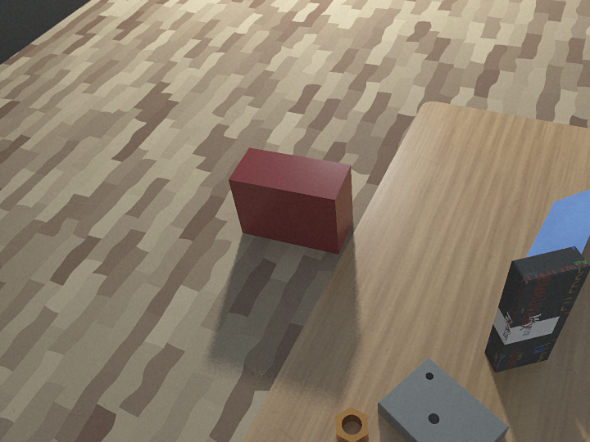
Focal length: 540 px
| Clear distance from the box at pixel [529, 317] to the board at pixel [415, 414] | 2.8 centimeters |
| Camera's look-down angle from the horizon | 47° |
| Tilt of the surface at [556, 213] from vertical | 41° |
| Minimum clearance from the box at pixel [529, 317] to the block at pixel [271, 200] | 13.0 centimeters |
